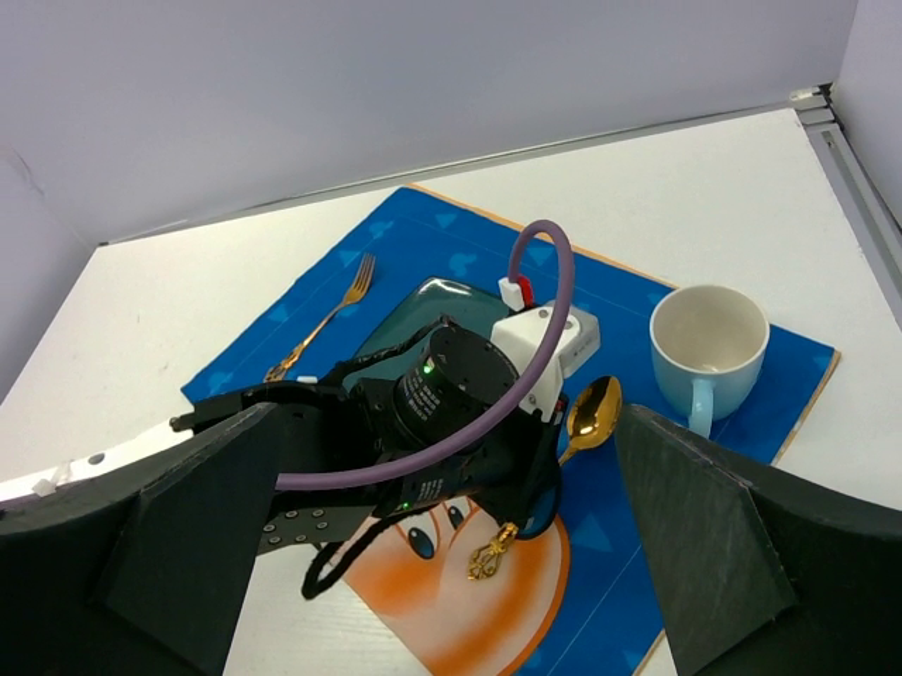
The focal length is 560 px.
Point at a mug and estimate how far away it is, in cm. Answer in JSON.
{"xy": [709, 330], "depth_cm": 45.4}
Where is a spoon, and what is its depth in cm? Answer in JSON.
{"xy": [594, 416], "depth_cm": 44.9}
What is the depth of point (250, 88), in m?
0.743
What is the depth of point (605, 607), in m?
0.409
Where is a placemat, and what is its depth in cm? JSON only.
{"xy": [589, 585], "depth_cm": 42.1}
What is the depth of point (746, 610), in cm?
8.3
